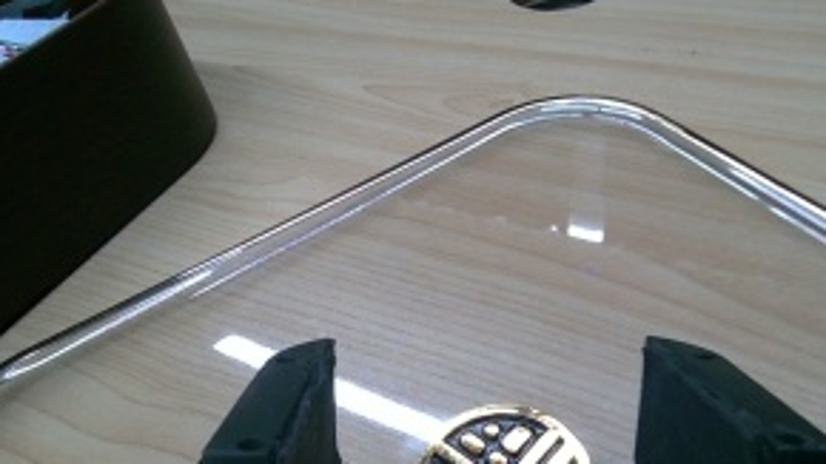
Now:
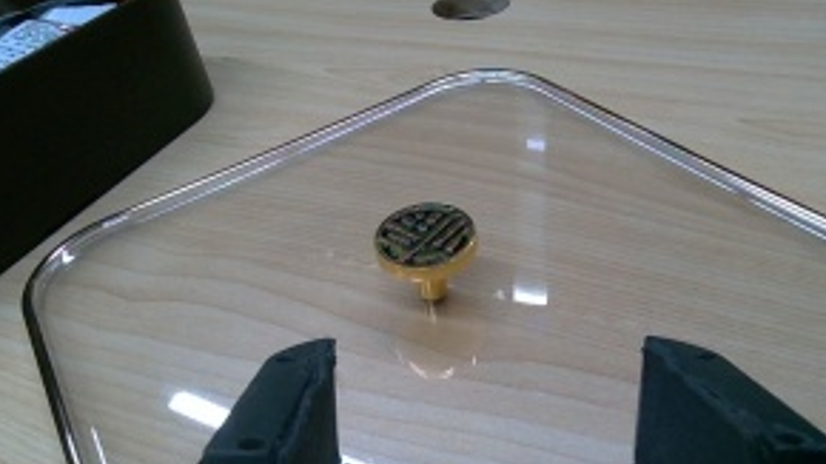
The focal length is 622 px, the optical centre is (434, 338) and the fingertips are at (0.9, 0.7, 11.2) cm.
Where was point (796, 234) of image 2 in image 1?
out of view
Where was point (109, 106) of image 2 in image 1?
[59, 168]
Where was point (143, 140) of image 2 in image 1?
[115, 205]
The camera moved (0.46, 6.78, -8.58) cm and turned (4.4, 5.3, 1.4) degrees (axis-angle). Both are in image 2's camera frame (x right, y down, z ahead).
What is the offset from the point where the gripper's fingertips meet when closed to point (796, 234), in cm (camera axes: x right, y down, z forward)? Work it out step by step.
Same point in image 1: out of view, so can't triangulate
Depth by eye ≈ 22.3 cm
Right of the camera = (x - centre x) * depth / focal length = (796 - 434) * 22.3 / 622 = 13.0 cm
Down from the camera = (y - centre y) * depth / focal length = (234 - 338) * 22.3 / 622 = -3.7 cm
From the fingertips = (right, down, depth) - fingertips = (13.0, -3.7, 22.3) - (0.9, 0.7, 11.2) = (12.1, -4.4, 11.1) cm
Would closing now pinch that exact spot? no
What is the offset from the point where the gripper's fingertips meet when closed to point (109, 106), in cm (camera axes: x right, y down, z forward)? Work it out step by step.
Same point in image 1: (59, 168)
Lens distortion: small
Corrected for the turn = (59, 168) rotated by (-4.4, -5.3, -1.4) degrees = (-20, 220)
Disparity in x = -20 - 109 = -129 px
Pixels from centre = -20 - 434 = -454 px
Depth = (focal length * move right - pixels from centre * move ahead) / disparity = (622 * 0.46 - (-454) * (-8.58)) / (-129) = (286.12 - 3895.32) / (-129) = -3609.2 / (-129) = 28.0 cm
Right of the camera ≈ -14.8 cm
Down from the camera ≈ -10.5 cm
From the fingertips = (right, down, depth) - fingertips = (-14.8, -10.5, 28.0) - (0.9, 0.7, 11.2) = (-15.7, -11.2, 16.8) cm
Would closing now pinch that exact spot? no
